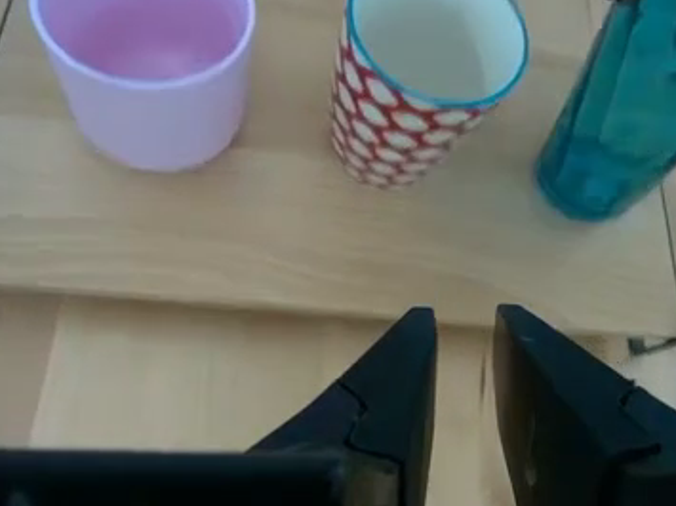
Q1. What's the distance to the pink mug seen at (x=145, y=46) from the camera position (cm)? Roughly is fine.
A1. 33

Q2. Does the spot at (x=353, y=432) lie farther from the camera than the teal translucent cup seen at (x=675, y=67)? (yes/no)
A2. No

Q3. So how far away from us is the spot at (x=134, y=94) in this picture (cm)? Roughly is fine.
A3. 25

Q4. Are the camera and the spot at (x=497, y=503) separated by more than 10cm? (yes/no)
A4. Yes

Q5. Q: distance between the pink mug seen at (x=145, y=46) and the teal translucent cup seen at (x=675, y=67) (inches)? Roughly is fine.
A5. 10

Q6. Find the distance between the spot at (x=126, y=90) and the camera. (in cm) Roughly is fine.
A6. 24

